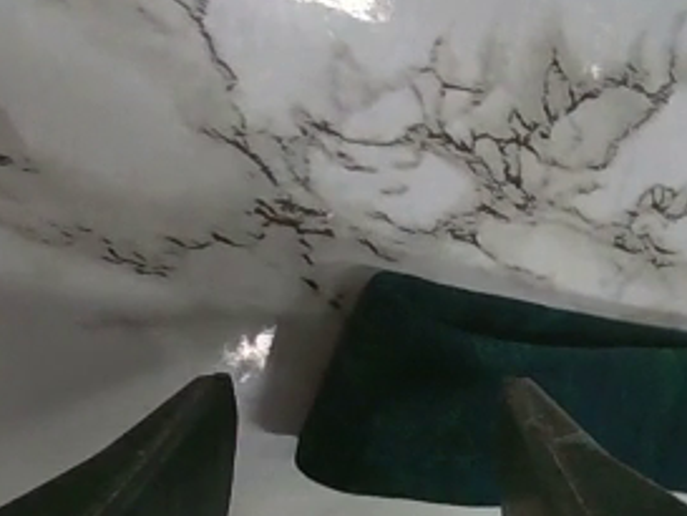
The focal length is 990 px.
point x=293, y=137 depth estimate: 6.3 in
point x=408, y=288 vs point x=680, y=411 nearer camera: Point x=408, y=288
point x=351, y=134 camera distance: 6.5 in
